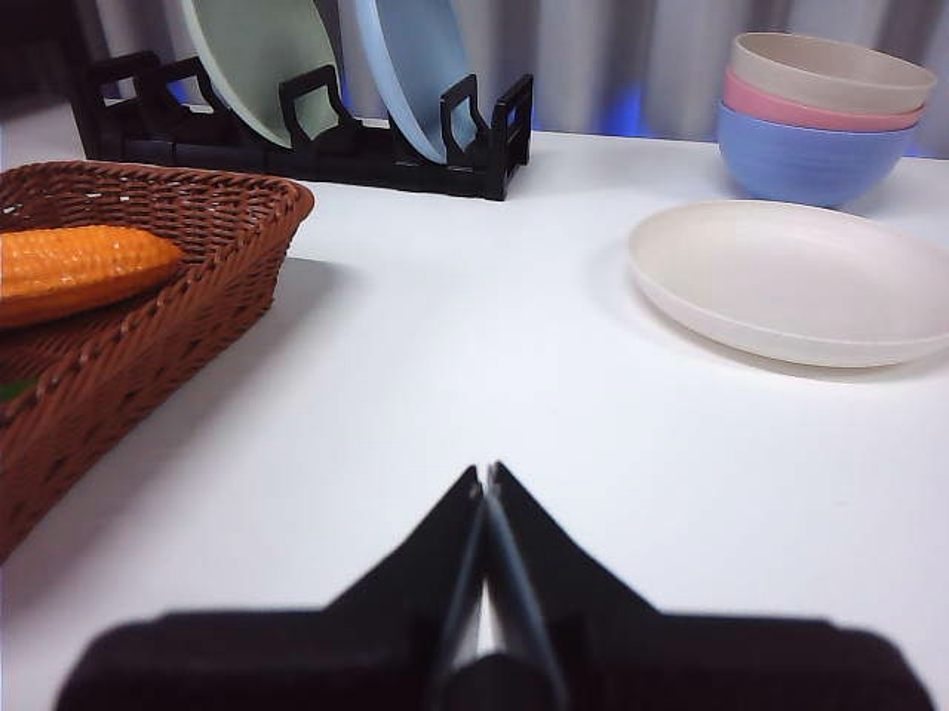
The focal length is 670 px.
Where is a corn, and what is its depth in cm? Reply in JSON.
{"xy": [82, 267], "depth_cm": 34.1}
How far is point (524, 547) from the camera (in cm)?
9.4
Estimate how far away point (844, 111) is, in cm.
47.5
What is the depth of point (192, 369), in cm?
33.7
